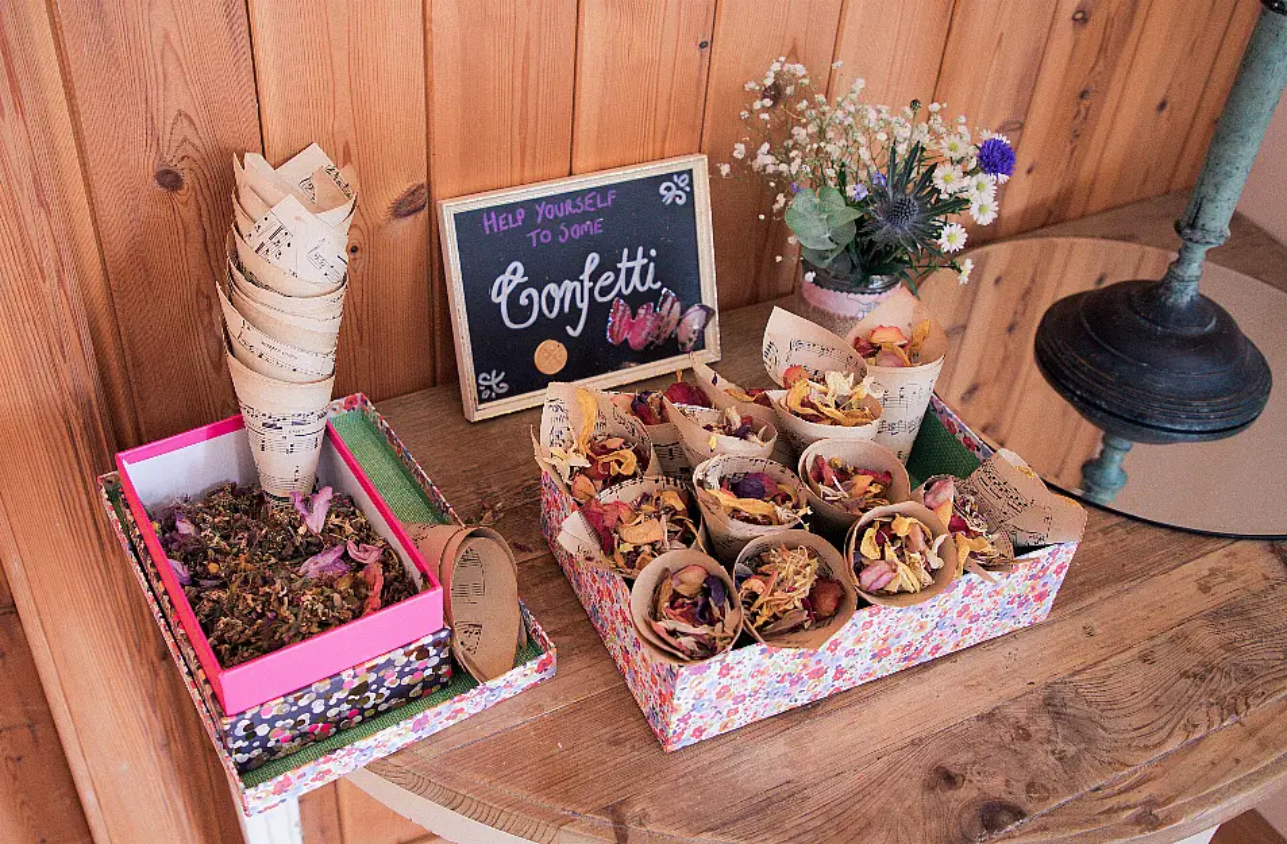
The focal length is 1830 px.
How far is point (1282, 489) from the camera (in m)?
1.284
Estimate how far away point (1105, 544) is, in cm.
124.5
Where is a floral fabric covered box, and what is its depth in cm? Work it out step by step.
Location: (846, 652)
Endpoints: (619, 665), (1068, 559)
Size in the image = sqrt((1068 - 619)^2 + (665 - 559)^2) = 461 px
Actual size ≈ 28.2 cm
Distance = focal length * actual size / size in the image = 1830 * 28.2 / 461 = 111.9 cm
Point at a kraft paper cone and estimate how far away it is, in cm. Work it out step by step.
Location: (904, 378)
Endpoints: (901, 459), (905, 288)
Size in the image = sqrt((905 - 901)^2 + (459 - 288)^2) = 171 px
Actual size ≈ 11.3 cm
Distance = focal length * actual size / size in the image = 1830 * 11.3 / 171 = 120.9 cm
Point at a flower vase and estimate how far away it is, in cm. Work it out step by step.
Location: (839, 299)
Endpoints: (793, 303), (897, 288)
Size in the image = sqrt((897 - 793)^2 + (303 - 288)^2) = 105 px
Actual size ≈ 7.6 cm
Distance = focal length * actual size / size in the image = 1830 * 7.6 / 105 = 132.5 cm
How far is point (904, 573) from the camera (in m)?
1.074
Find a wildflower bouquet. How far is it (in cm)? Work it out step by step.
Location: (869, 180)
Endpoints: (742, 115), (987, 223)
Size in the image = sqrt((987 - 742)^2 + (223 - 115)^2) = 268 px
Actual size ≈ 19.1 cm
Distance = focal length * actual size / size in the image = 1830 * 19.1 / 268 = 130.4 cm
